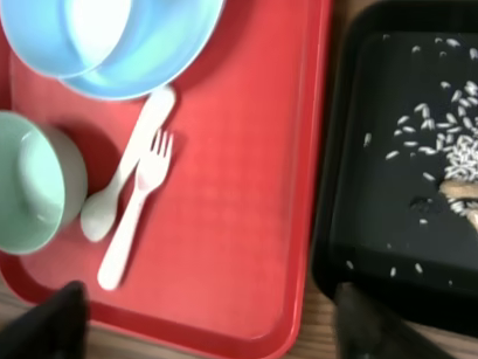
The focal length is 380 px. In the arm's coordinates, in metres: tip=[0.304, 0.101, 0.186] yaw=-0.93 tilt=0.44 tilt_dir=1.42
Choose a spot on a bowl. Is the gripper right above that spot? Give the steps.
Bowl: pixel (20, 163)
Going straight down, the gripper lands at: (294, 180)
Error right in the image ≈ -0.259 m
Error up in the image ≈ 0.000 m
Image right, in the arm's axes = (cos(yaw), sin(yaw)) = (cos(-0.93), sin(-0.93)) = (0.598, -0.802)
Image up, in the arm's axes = (-sin(yaw), cos(yaw)) = (0.802, 0.598)
Move = error right × image right + error up × image up = -0.259 × (0.598, -0.802) + 0.000 × (0.802, 0.598) = (-0.155, 0.208) m
Target = tip + move = (0.304, 0.101) + (-0.155, 0.208) = (0.149, 0.309) m
Length of the move = √((-0.155)² + 0.208²) = 0.259 m
Lined up (within 0.02 m)? 0.259 ≥ 0.02, so no
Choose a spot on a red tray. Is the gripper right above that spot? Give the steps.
Red tray: pixel (207, 297)
Going straight down, the gripper lands at: (294, 180)
Error right in the image ≈ -0.068 m
Error up in the image ≈ -0.103 m
Image right, in the arm's axes = (cos(yaw), sin(yaw)) = (cos(-0.93), sin(-0.93)) = (0.598, -0.802)
Image up, in the arm's axes = (-sin(yaw), cos(yaw)) = (0.802, 0.598)
Move = error right × image right + error up × image up = -0.068 × (0.598, -0.802) + (-0.103) × (0.802, 0.598) = (-0.123, -0.007) m
Target = tip + move = (0.304, 0.101) + (-0.123, -0.007) = (0.181, 0.094) m
Length of the move = √((-0.123)² + (-0.007)²) = 0.123 m
Lined up (within 0.02 m)? 0.123 ≥ 0.02, so no
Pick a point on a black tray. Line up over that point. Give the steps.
Black tray: pixel (454, 297)
Going straight down, the gripper lands at: (294, 180)
Error right in the image ≈ 0.106 m
Error up in the image ≈ -0.073 m
Image right, in the arm's axes = (cos(yaw), sin(yaw)) = (cos(-0.93), sin(-0.93)) = (0.598, -0.802)
Image up, in the arm's axes = (-sin(yaw), cos(yaw)) = (0.802, 0.598)
Move = error right × image right + error up × image up = 0.106 × (0.598, -0.802) + (-0.073) × (0.802, 0.598) = (0.005, -0.129) m
Target = tip + move = (0.304, 0.101) + (0.005, -0.129) = (0.309, -0.028) m
Length of the move = √(0.005² + (-0.129)²) = 0.129 m
Lined up to begin with (within 0.02 m)? 0.129 ≥ 0.02, so no
